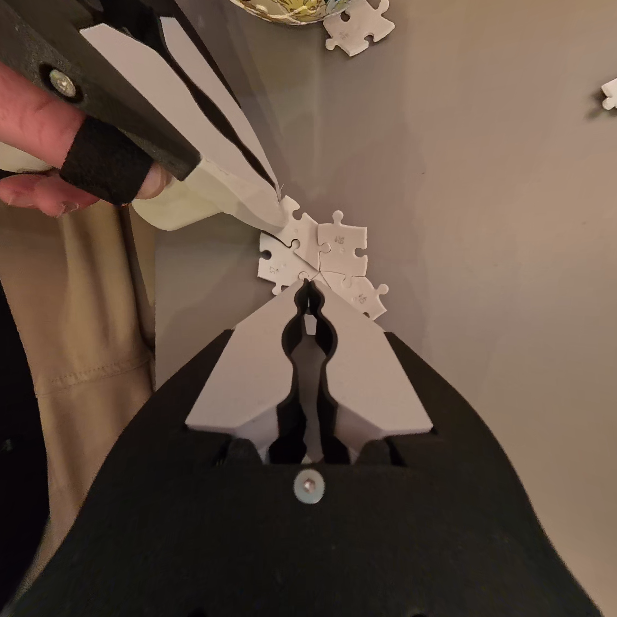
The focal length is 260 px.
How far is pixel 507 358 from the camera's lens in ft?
0.473

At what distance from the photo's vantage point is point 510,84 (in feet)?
0.470

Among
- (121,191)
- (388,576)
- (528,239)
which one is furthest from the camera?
(528,239)

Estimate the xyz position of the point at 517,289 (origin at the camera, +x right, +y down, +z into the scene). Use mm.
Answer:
(116, -11, 144)

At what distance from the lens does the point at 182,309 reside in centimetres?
16.6

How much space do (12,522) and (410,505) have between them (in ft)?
0.804

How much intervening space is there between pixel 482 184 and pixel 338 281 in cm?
9.6

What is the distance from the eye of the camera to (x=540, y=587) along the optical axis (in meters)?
0.039

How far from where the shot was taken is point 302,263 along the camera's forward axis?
15.5cm

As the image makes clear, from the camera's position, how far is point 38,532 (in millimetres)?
173

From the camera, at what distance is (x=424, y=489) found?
4.9cm

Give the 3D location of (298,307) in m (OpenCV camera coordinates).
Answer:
(-0.004, 0.000, 0.115)

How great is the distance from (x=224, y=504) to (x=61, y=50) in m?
0.114

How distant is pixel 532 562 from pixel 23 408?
248 millimetres

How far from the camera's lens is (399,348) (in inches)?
3.47

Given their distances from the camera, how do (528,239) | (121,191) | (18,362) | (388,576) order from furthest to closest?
1. (18,362)
2. (528,239)
3. (121,191)
4. (388,576)

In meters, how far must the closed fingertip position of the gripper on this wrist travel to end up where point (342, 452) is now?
0.102

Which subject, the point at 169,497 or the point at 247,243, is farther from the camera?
the point at 247,243

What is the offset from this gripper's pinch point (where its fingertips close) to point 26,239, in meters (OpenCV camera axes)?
(-0.186, -0.030, 0.018)

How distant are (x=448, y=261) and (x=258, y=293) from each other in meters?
0.113

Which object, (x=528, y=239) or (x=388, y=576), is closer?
(x=388, y=576)

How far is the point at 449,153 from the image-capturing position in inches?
5.80

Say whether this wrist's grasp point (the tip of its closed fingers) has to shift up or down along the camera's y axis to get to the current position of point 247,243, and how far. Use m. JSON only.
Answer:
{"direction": "up", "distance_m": 0.026}

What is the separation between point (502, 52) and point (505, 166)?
0.208 feet

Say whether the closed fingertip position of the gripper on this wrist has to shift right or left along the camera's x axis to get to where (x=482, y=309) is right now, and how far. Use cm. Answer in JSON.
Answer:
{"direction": "right", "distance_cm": 9.8}

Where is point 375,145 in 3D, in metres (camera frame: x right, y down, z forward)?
(0.039, -0.096, 0.152)

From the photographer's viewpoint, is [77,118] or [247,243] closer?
[77,118]
